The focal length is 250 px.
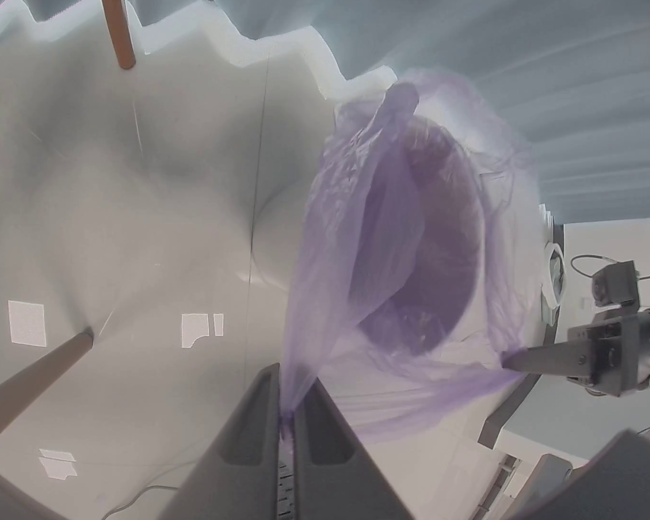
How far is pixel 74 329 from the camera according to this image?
22.9cm

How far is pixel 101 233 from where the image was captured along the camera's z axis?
247 mm

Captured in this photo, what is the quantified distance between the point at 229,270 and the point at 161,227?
0.118 m

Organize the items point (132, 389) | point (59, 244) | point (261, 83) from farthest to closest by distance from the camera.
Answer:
point (261, 83) > point (132, 389) > point (59, 244)

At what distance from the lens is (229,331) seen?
0.352m

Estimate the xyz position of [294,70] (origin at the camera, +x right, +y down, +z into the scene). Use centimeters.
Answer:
(-4.6, -35.8, 38.8)

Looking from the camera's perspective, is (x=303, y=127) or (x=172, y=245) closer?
(x=172, y=245)

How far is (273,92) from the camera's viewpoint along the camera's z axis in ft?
1.208

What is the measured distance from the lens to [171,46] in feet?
0.871

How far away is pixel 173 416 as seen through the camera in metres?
0.308

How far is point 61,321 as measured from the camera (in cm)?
21.8

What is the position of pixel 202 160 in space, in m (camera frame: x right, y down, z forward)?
(-0.177, -0.146, 0.316)

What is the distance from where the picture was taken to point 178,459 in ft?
1.014

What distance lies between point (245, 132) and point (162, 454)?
0.554 metres

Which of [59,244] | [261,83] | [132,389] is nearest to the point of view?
[59,244]

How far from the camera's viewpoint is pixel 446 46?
0.372 metres

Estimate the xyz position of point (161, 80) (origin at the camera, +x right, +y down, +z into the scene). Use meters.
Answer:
(-0.242, -0.277, 0.267)

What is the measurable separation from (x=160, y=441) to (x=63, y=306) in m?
0.262

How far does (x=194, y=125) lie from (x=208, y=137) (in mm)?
28

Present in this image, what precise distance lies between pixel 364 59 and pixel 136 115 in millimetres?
398

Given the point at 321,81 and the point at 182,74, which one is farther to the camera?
the point at 321,81

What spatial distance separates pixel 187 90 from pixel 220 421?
54.2cm
